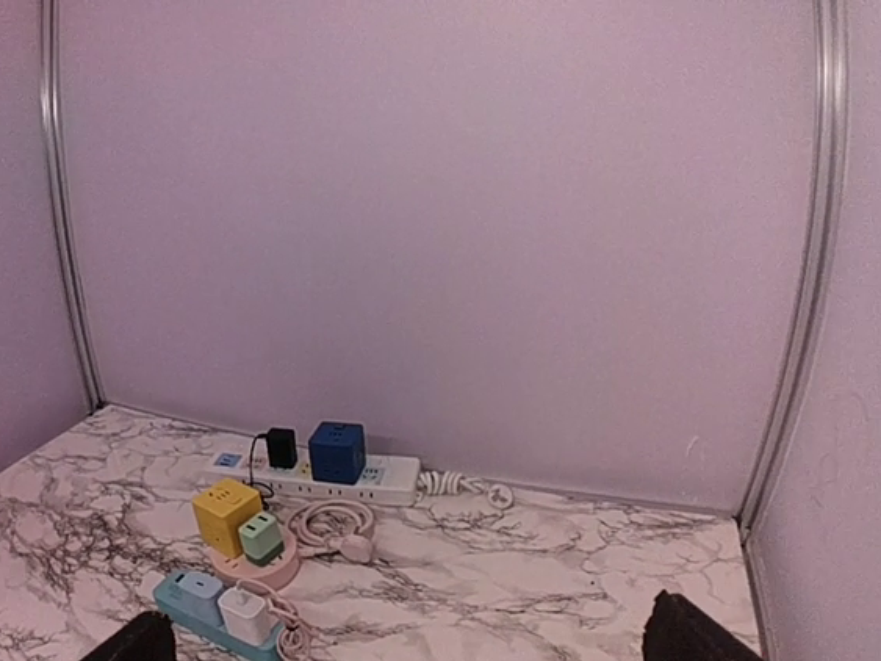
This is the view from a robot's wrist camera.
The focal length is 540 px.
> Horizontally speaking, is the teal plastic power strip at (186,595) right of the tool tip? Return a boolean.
False
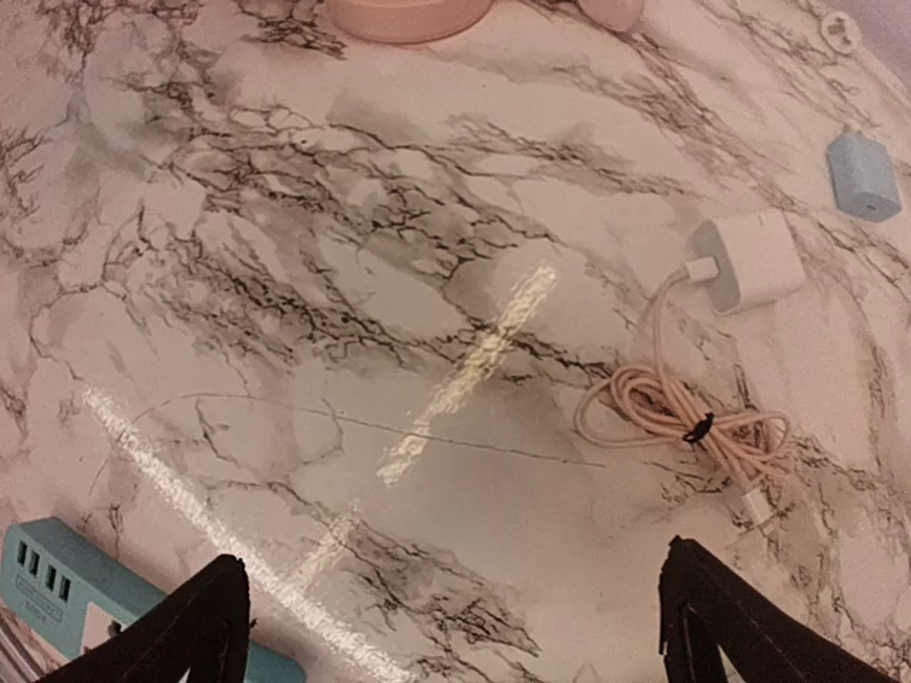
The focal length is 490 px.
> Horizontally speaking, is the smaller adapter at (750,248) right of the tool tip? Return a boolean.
True
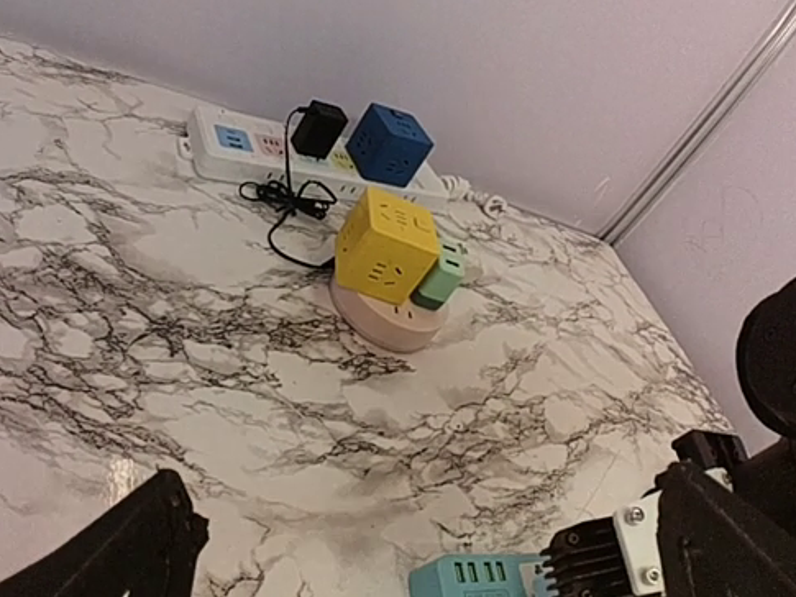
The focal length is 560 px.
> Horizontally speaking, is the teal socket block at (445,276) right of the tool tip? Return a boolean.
True
